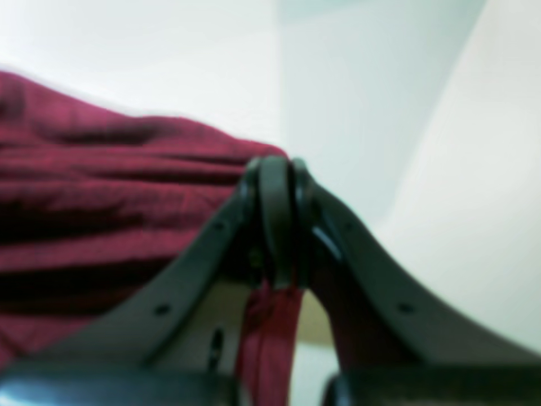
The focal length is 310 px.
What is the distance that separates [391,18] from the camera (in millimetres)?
226

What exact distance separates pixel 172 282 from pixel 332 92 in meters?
0.180

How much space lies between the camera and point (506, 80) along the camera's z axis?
215 mm

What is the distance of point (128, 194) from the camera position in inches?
6.60

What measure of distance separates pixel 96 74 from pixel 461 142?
0.245m

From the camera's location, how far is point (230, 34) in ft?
0.715

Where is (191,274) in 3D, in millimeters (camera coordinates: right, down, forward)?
(-17, 15, 67)

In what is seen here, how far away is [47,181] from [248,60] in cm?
14.1

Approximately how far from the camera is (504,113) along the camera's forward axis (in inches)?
8.16

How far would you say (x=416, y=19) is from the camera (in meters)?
0.227

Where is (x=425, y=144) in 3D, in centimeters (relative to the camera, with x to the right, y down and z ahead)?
(10.3, -3.9, 19.9)

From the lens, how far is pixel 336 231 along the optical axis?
8.0 centimetres

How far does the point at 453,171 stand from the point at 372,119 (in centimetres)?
6.2

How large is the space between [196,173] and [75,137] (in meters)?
0.073

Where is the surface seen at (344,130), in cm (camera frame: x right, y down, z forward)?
(4.8, -4.7, 20.0)

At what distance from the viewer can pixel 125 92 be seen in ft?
0.667

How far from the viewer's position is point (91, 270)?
0.163 m

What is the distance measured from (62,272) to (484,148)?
0.858 ft
